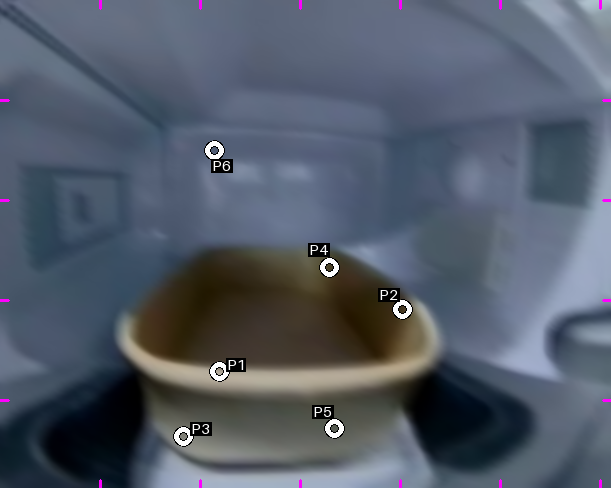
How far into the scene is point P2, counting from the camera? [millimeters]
86
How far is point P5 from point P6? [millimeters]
313
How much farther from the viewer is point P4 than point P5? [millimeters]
98
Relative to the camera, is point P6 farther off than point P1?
yes
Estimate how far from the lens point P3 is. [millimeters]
52
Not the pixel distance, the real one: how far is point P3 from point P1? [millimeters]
27
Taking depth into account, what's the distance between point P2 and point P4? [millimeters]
70
